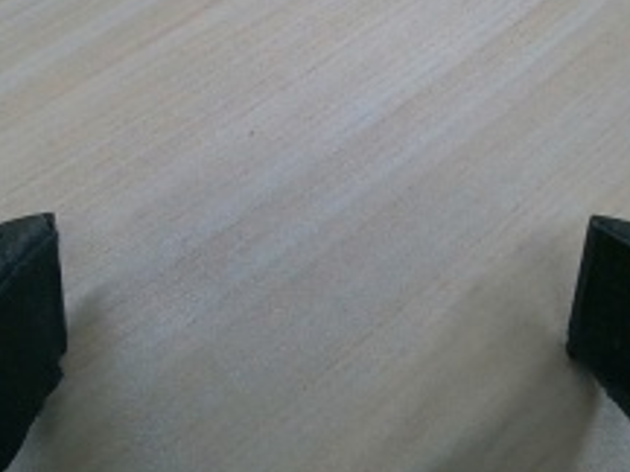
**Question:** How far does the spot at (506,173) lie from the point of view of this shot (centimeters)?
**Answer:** 12.3

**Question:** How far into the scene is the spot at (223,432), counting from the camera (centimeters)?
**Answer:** 9.9

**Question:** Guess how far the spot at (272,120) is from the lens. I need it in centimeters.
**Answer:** 12.4

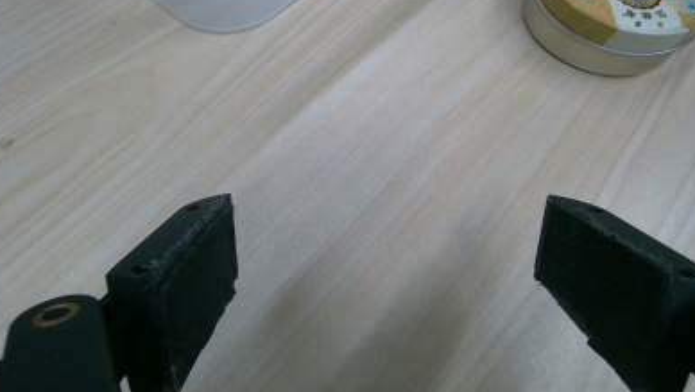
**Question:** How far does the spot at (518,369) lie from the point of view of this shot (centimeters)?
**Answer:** 11.8

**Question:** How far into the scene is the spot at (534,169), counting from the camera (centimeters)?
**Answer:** 14.5

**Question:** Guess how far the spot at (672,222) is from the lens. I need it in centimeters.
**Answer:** 13.7

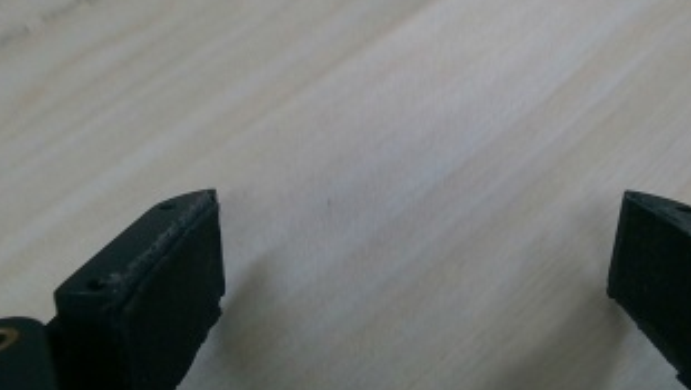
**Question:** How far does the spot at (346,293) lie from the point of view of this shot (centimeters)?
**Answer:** 10.8

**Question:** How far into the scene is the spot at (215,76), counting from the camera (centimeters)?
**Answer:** 13.8

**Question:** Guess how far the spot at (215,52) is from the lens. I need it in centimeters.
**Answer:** 14.1

